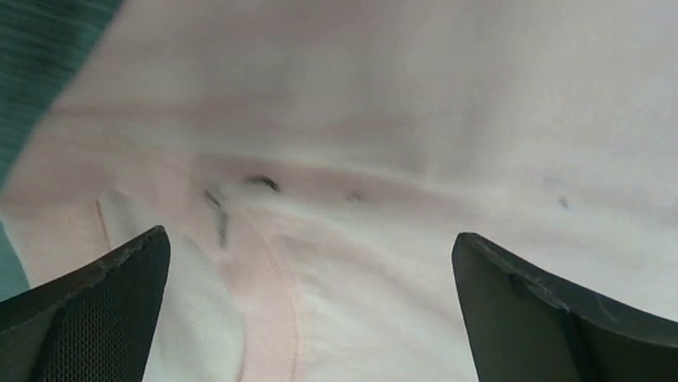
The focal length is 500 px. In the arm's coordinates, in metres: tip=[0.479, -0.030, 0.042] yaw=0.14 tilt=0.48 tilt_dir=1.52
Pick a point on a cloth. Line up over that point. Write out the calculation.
Cloth: at (355, 68)
Spot straight below the gripper: (308, 199)
Error right in the picture: about 0.015 m
Error up in the picture: about 0.045 m
Picture right, in the arm's axes = (cos(yaw), sin(yaw)) = (cos(0.14), sin(0.14)) = (0.990, 0.140)
Picture up, in the arm's axes = (-sin(yaw), cos(yaw)) = (-0.140, 0.990)
Move = error right * picture right + error up * picture up = 0.015 * (0.990, 0.140) + 0.045 * (-0.140, 0.990) = (0.009, 0.047) m
Target = tip + move = (0.479, -0.030) + (0.009, 0.047) = (0.488, 0.017) m
Distance to move = sqrt(0.009^2 + 0.047^2) = 0.048 m
Already lined up (within 0.02 m)? 0.048 >= 0.02, so no
